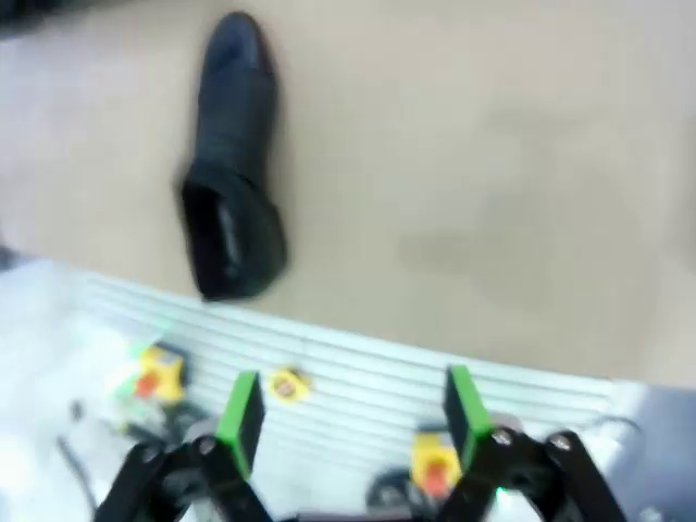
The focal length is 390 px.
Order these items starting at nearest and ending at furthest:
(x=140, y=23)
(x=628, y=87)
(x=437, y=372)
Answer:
(x=628, y=87), (x=140, y=23), (x=437, y=372)

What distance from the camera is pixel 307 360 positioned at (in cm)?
59.6

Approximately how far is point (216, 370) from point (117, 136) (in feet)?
1.395

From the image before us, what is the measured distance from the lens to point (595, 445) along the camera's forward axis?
50.5 centimetres

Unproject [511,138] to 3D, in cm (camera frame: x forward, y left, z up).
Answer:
(30.1, -13.8, 11.1)

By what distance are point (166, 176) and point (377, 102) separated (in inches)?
9.50

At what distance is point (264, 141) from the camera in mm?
317

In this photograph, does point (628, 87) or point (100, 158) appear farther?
point (100, 158)

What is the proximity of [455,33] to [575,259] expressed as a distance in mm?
225

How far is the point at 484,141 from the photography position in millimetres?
308

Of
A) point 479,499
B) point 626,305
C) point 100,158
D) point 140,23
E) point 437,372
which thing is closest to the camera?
point 479,499

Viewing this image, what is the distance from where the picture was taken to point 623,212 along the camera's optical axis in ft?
0.956

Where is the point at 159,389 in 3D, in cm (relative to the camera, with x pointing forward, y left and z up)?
(60.6, 32.3, -20.6)

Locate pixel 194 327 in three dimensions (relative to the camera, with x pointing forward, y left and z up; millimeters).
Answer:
(638, 262, -99)

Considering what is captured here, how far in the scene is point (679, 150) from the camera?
0.838 feet

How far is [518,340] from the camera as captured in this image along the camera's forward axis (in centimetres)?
35.7

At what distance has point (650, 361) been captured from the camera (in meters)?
0.323

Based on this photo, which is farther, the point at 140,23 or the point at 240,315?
the point at 240,315

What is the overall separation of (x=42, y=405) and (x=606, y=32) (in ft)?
2.874

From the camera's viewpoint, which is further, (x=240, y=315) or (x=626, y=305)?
(x=240, y=315)

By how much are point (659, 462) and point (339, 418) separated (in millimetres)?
611

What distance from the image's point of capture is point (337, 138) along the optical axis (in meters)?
0.339

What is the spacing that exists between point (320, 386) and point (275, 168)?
37.2cm
